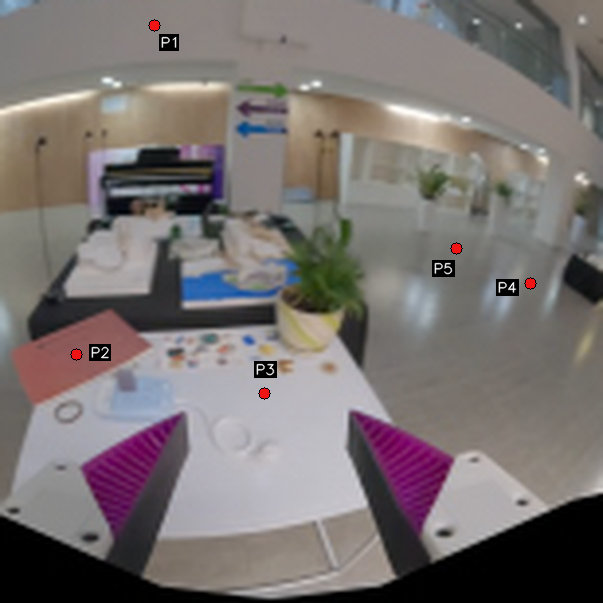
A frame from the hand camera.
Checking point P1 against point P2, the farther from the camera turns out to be point P1.
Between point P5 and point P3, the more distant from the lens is point P5.
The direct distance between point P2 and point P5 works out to 5.2 m.
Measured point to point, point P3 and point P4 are 4.7 m apart.
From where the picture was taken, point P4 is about 4.0 m away.
